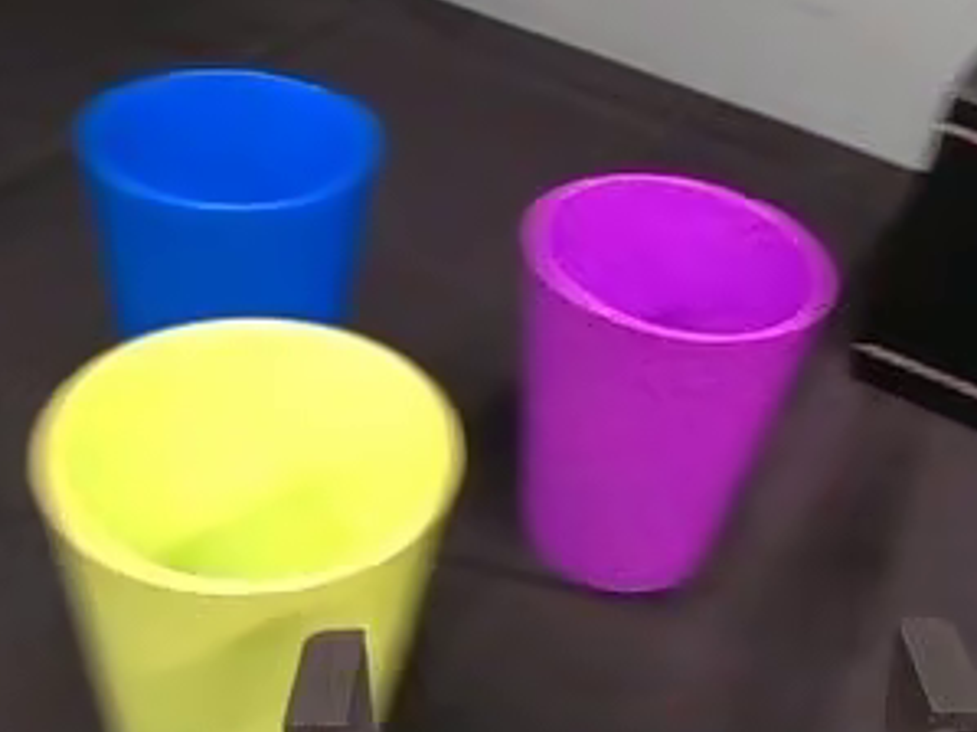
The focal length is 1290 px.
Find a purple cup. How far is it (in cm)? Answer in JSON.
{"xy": [668, 367], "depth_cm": 24.9}
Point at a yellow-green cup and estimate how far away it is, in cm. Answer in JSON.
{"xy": [246, 527], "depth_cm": 24.4}
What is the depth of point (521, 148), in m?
0.471
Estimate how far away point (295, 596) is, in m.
0.181
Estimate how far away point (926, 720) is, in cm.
16.2
